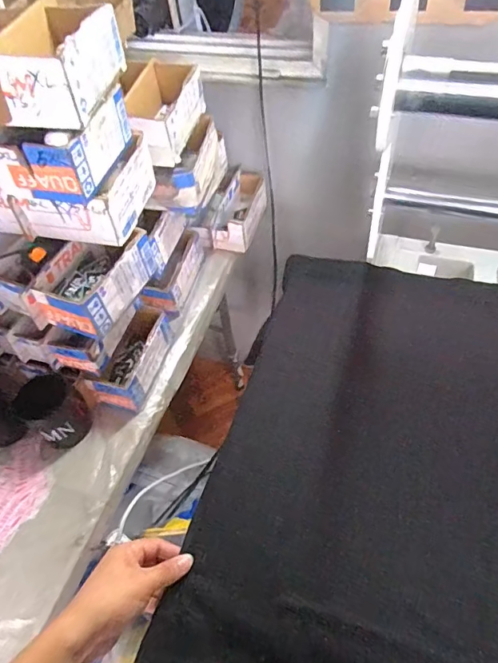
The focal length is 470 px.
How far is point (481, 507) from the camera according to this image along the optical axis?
1.728 ft

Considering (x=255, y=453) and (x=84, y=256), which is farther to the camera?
(x=84, y=256)

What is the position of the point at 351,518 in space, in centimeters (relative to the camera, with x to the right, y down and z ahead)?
(11.8, 21.5, 53.7)

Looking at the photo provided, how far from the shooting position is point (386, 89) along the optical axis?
441 mm

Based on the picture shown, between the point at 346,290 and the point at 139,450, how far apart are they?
41.6cm

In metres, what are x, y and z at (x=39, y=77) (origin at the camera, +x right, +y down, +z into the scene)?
(-0.220, -0.267, 0.501)

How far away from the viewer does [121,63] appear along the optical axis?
616mm

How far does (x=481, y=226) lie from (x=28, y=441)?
39.27 inches

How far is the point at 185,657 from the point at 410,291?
21.91 inches

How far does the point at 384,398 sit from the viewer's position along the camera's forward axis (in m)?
0.605

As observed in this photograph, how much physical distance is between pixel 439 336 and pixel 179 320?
460 mm

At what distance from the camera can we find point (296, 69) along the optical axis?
86.6cm

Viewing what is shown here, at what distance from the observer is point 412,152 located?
0.891 metres

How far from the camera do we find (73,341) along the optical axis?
2.346 ft

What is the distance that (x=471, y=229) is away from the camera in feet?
3.377

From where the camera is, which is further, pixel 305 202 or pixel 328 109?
pixel 305 202

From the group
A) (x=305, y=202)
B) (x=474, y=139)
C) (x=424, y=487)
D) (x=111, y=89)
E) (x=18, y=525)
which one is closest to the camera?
(x=424, y=487)

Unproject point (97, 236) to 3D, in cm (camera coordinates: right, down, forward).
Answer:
(-20.8, -13.1, 65.3)

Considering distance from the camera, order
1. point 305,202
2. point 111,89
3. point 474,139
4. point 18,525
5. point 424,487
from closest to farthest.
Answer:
point 424,487 → point 111,89 → point 18,525 → point 474,139 → point 305,202

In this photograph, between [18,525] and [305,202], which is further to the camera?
[305,202]

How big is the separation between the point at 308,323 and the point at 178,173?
1.074 ft

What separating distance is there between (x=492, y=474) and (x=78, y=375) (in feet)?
1.935

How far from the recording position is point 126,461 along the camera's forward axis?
740 mm
